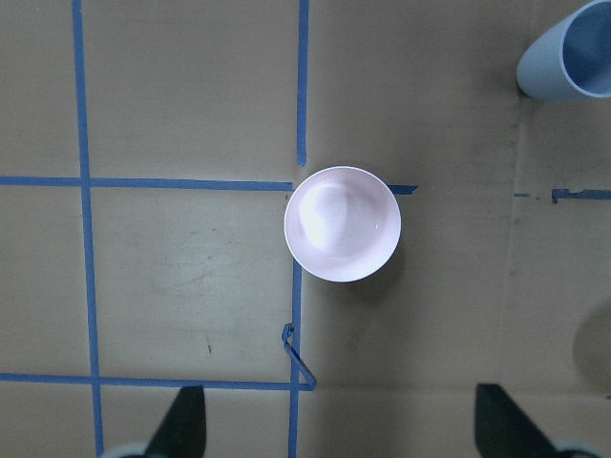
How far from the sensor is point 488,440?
0.442ft

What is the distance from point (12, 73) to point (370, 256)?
0.433 meters

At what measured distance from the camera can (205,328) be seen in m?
0.519

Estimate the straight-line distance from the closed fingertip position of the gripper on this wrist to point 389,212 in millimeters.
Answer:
317

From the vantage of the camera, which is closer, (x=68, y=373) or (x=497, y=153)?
(x=497, y=153)

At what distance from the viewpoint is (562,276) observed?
0.503 m

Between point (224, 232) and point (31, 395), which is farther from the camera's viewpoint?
point (31, 395)

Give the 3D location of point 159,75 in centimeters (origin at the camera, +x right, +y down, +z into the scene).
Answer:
(-16.0, -16.3, 47.2)

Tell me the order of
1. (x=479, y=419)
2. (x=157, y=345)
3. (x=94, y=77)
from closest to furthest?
(x=479, y=419) → (x=94, y=77) → (x=157, y=345)

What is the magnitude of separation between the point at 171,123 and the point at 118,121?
5.7 cm

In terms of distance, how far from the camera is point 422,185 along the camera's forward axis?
1.601 ft

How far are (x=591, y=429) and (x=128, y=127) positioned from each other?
0.649m

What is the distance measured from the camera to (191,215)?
49.7 centimetres

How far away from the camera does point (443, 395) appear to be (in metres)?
0.528

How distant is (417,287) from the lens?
507mm

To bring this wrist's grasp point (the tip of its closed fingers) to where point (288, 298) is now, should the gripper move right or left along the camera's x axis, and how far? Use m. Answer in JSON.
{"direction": "left", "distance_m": 0.036}

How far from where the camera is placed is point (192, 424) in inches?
5.10

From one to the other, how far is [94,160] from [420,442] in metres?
0.506

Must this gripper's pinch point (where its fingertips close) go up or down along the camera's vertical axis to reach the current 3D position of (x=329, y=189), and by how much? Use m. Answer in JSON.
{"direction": "up", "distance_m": 0.101}

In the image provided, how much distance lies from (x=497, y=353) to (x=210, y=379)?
34.2cm

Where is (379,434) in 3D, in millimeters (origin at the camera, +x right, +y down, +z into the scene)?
(85, 252, 538)

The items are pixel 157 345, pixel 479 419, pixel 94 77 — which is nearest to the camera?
pixel 479 419

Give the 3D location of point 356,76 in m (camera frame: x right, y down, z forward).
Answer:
(0.050, -0.161, 0.470)

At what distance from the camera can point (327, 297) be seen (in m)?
0.510

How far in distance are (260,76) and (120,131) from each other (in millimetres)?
164

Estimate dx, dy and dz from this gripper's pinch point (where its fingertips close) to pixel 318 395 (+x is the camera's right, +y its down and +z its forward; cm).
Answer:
(-0.1, 14.3, 37.0)

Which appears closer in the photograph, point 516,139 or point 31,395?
point 516,139
